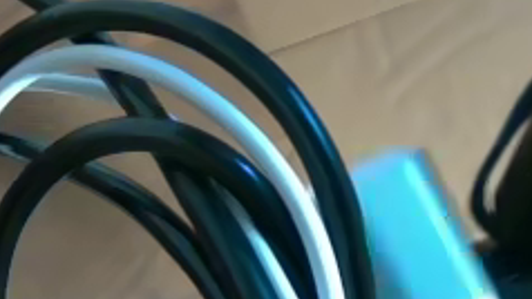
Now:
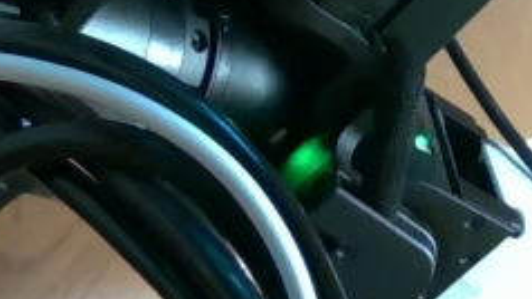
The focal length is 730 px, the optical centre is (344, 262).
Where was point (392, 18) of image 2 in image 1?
moved
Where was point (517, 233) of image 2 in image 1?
moved
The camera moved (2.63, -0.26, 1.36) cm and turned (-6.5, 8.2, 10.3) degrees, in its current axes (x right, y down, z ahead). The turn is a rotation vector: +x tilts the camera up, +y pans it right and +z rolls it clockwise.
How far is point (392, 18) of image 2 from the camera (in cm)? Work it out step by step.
Match in image 1: it moved, so can't triangulate
Depth by eye ≈ 19.5 cm
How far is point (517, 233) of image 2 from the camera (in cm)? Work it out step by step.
Match in image 1: it moved, so can't triangulate
Depth by eye ≈ 25.2 cm
